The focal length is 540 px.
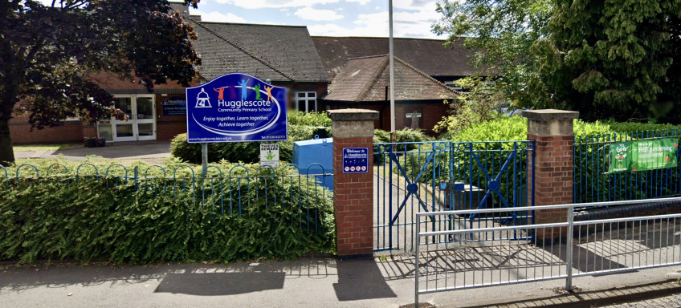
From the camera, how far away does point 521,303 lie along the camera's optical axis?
594cm

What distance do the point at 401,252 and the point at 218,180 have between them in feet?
9.06

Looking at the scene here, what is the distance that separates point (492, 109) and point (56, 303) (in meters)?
16.9

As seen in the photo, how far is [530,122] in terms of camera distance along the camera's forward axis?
834 cm

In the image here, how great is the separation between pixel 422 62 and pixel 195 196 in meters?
31.4

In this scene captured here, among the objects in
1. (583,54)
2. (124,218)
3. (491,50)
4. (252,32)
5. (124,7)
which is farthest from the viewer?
(252,32)

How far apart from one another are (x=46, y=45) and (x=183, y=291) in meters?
6.62

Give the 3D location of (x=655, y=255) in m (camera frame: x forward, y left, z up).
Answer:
(7.48, -4.32, -1.39)

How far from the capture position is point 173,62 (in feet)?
37.4

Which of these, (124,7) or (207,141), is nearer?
(207,141)

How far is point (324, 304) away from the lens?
19.4 feet

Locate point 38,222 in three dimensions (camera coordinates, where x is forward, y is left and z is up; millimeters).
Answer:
(7052, 3953, -900)

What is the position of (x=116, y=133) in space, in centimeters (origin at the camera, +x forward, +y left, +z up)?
(2455, 1019, 93)

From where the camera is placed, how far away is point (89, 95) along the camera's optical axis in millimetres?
10850

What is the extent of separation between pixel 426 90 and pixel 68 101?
17104 mm

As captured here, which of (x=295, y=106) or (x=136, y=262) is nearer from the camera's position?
(x=136, y=262)

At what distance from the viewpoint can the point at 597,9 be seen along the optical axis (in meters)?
12.5

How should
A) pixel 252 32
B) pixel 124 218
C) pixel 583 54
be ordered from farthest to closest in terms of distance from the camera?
pixel 252 32, pixel 583 54, pixel 124 218

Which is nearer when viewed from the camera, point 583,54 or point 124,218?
point 124,218

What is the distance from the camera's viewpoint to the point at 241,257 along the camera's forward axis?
7269 mm

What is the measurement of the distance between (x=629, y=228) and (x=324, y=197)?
17.2 feet

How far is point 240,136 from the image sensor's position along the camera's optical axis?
8307 mm

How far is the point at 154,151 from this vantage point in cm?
2146
